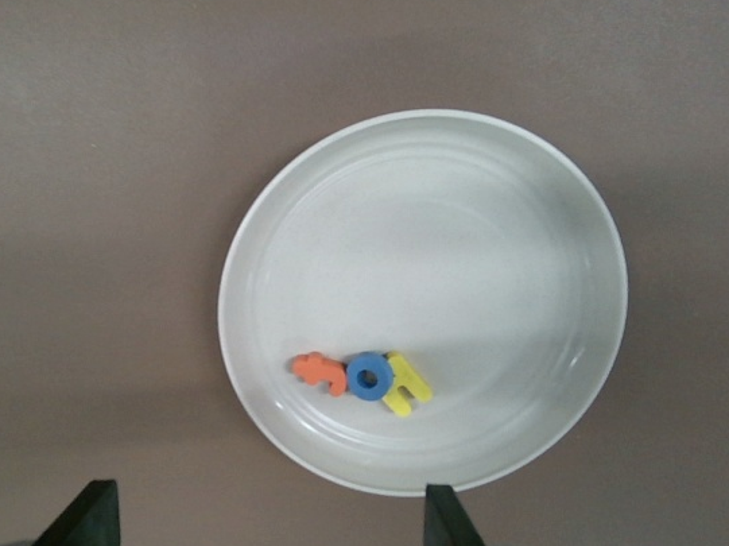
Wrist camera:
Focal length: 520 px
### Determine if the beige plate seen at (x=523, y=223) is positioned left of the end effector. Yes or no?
no

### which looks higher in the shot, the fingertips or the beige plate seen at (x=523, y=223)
the beige plate seen at (x=523, y=223)

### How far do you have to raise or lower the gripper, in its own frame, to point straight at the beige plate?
up by 8.9 centimetres

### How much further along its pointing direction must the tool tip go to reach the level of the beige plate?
10.0 centimetres

